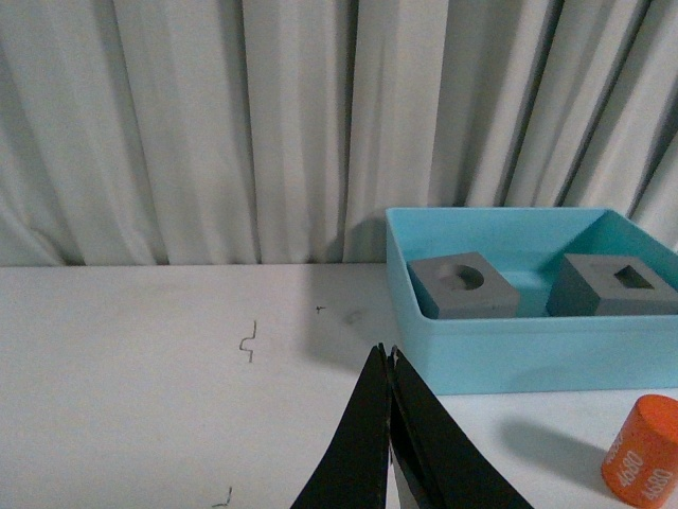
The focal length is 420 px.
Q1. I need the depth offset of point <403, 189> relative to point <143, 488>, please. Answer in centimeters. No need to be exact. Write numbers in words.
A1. twenty-two centimetres

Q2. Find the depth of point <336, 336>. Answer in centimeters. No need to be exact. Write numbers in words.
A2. forty-nine centimetres

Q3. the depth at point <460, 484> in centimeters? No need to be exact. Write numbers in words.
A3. six centimetres

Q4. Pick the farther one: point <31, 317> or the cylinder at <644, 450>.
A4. point <31, 317>

